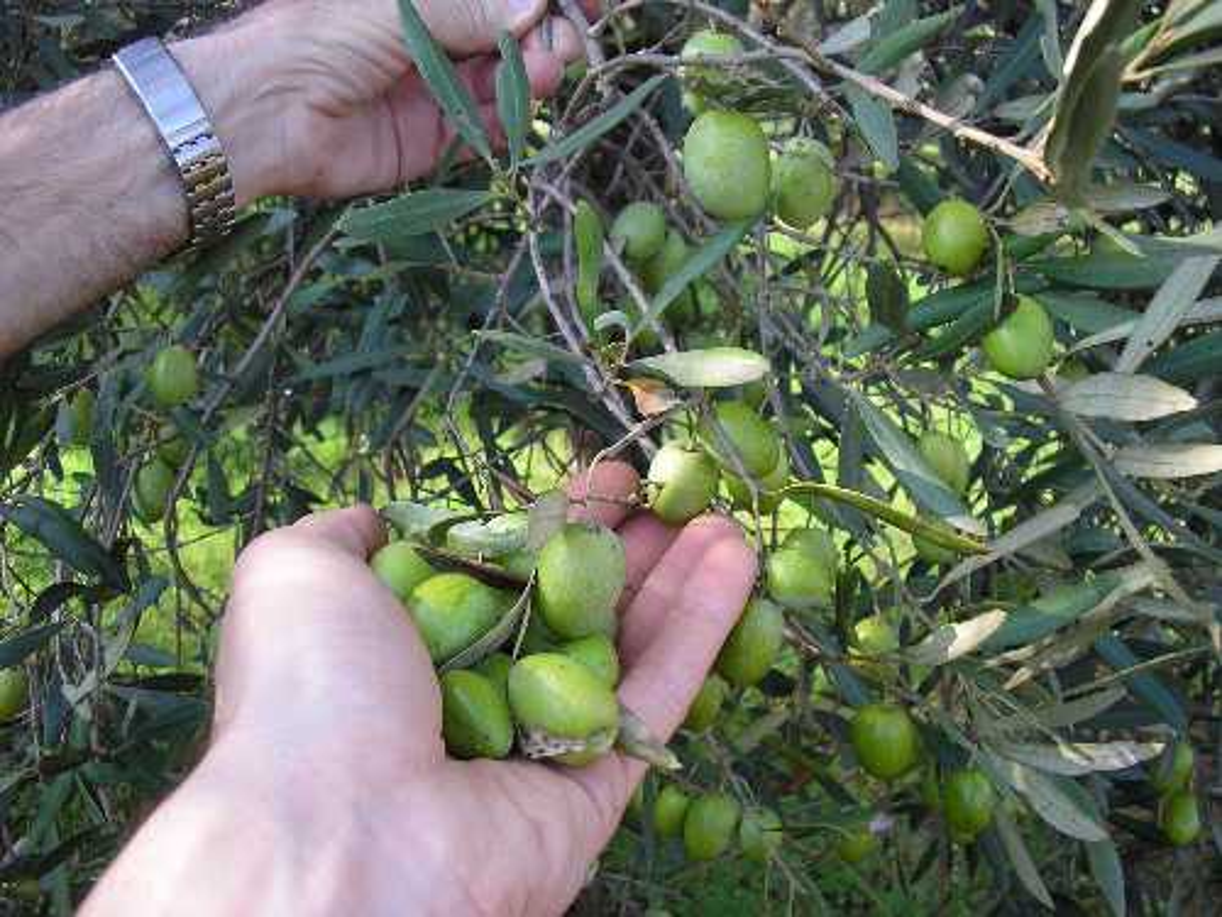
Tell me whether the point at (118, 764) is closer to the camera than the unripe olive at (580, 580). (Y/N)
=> N.
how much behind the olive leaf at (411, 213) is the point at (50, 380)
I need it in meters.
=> 0.16 meters.
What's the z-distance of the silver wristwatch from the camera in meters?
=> 0.77 meters.
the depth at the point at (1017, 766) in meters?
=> 0.63 meters.
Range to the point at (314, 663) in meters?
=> 0.57 meters.
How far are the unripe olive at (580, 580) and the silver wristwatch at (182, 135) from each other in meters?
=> 0.28 meters.
